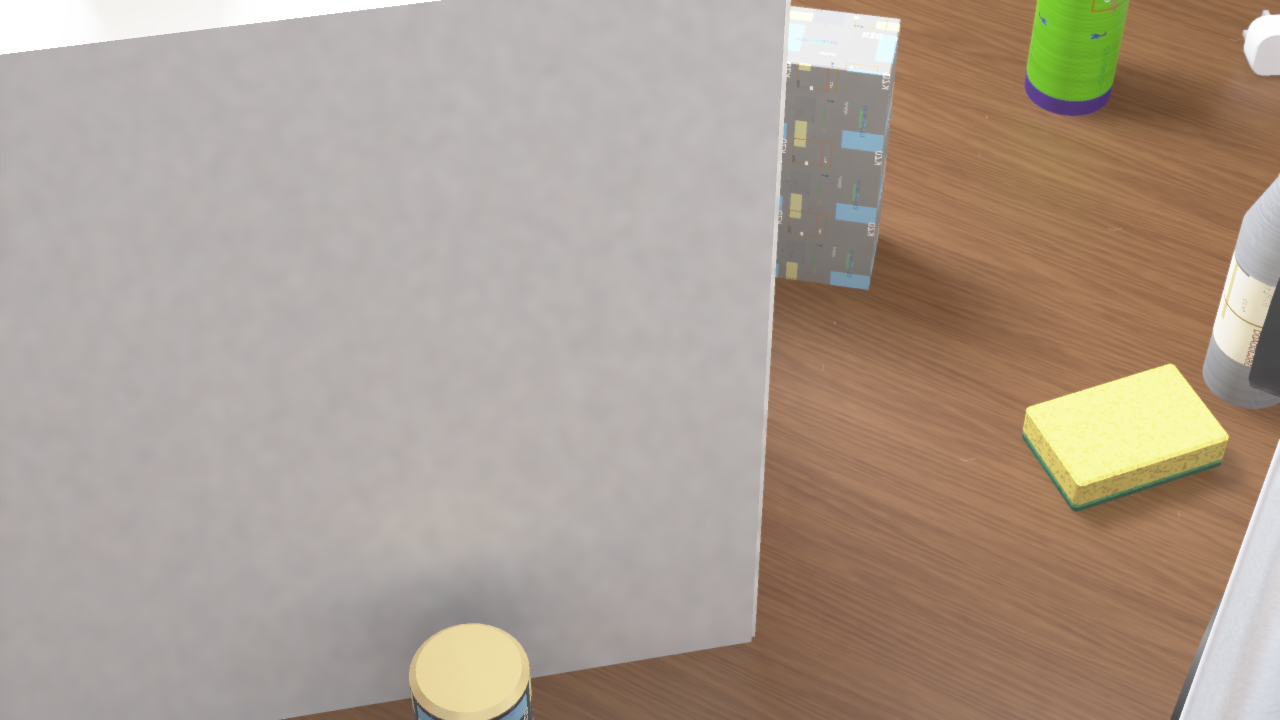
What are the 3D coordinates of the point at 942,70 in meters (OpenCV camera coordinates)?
(0.242, -0.232, 1.712)

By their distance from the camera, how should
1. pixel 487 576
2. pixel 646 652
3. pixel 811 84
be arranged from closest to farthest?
pixel 487 576, pixel 646 652, pixel 811 84

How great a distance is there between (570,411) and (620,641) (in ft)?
0.707

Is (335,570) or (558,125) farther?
(335,570)

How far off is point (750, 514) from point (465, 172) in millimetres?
324

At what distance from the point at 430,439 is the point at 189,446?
0.126 metres

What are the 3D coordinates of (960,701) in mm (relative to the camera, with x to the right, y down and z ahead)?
(194, 207, 1297)

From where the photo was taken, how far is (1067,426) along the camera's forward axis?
141.0 cm

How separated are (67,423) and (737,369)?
1.142 ft

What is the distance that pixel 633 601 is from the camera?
1275 millimetres

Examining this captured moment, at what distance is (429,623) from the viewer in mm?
1251

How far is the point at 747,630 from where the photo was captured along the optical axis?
4.326 ft

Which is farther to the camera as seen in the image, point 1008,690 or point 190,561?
point 1008,690

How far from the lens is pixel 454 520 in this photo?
3.899 ft

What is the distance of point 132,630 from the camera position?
120.3cm

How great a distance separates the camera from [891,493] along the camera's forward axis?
1410 millimetres

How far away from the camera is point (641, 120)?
3.299 feet
